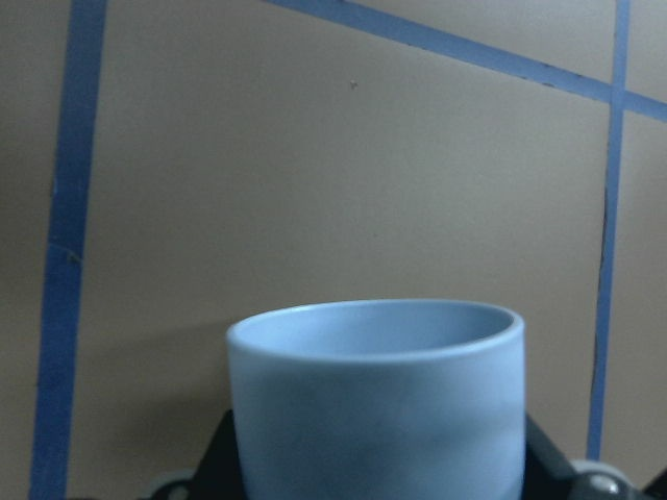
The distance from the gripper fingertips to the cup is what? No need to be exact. 7 cm
